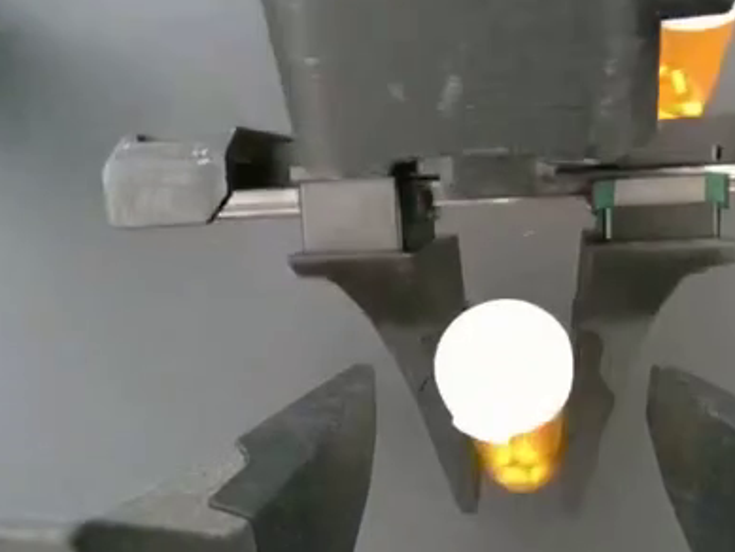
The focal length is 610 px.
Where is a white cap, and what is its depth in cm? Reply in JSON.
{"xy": [505, 354], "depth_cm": 11.7}
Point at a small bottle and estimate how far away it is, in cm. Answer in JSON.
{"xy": [698, 36], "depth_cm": 22.7}
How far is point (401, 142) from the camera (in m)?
0.074
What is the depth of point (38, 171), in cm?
31.0
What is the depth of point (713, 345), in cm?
22.4
